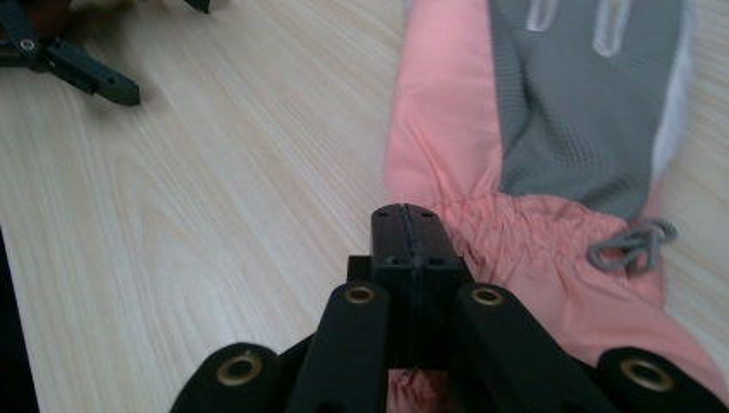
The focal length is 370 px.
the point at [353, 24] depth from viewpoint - 21.2 cm
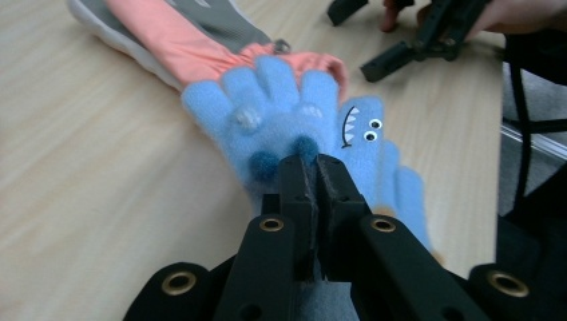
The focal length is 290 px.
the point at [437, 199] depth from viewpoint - 21.2 cm
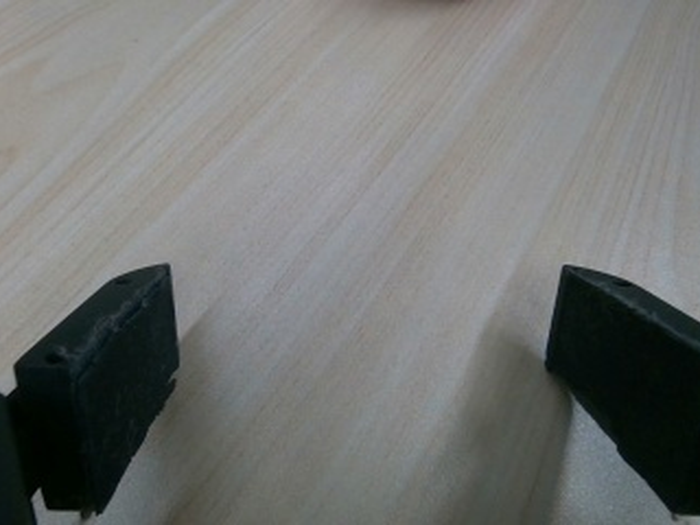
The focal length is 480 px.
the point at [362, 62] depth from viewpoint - 14.8 cm
